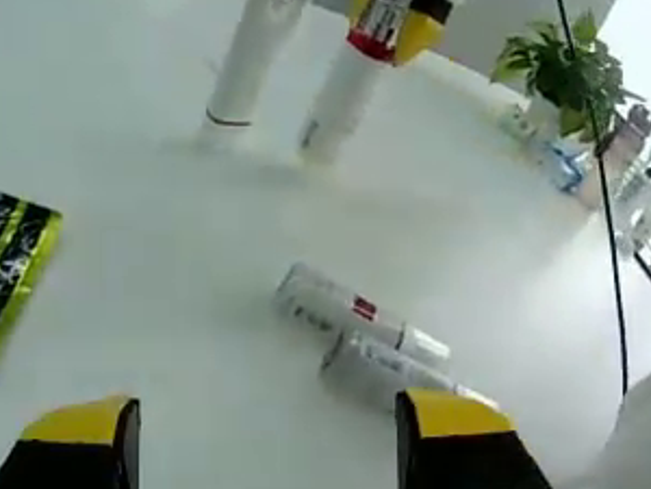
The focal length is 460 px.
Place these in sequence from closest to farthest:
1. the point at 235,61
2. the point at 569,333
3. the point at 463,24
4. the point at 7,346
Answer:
1. the point at 7,346
2. the point at 235,61
3. the point at 569,333
4. the point at 463,24

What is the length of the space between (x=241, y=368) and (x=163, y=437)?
6.3 cm

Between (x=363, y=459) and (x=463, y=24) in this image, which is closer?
(x=363, y=459)

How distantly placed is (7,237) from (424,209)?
1.318 feet

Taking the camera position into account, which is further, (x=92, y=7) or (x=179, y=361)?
(x=92, y=7)

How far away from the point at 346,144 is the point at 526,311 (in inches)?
10.80

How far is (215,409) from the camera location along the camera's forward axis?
21.8 cm

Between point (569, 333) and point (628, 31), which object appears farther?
point (628, 31)

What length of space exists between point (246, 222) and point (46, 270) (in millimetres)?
153

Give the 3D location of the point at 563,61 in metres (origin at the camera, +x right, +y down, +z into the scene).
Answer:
(0.582, -0.407, 0.925)

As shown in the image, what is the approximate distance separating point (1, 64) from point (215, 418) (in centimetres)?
36.6

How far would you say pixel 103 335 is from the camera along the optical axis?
21.4 cm

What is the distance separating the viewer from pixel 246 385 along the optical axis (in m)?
0.24

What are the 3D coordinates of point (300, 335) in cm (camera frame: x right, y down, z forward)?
(-1.5, 5.7, 28.2)

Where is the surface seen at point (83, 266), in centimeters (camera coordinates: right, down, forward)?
(-13.7, 1.5, 23.6)

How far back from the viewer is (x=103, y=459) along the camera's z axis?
76mm

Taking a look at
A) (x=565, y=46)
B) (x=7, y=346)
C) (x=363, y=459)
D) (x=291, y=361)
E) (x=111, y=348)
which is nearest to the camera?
(x=7, y=346)

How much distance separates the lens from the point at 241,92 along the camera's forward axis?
13.66 inches

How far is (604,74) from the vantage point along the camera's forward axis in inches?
36.16

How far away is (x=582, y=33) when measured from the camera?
96.5 centimetres

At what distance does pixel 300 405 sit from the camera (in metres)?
0.24

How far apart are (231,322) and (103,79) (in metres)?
0.28

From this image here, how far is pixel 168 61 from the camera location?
471 millimetres
